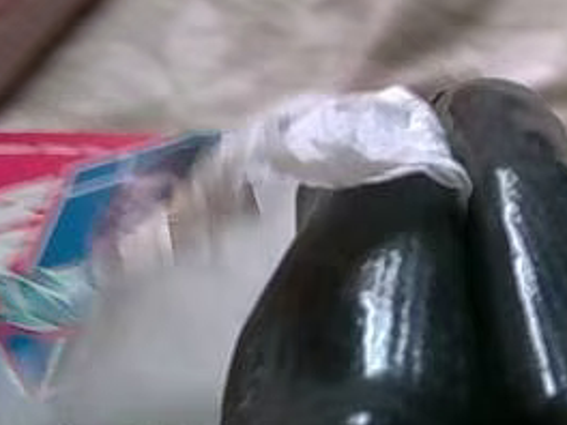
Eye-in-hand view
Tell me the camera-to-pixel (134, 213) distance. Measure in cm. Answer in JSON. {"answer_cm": 24.0}
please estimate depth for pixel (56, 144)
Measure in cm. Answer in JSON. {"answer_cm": 26.2}
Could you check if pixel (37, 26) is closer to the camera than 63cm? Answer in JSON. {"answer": true}
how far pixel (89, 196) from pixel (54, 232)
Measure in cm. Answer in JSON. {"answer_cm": 1.4}
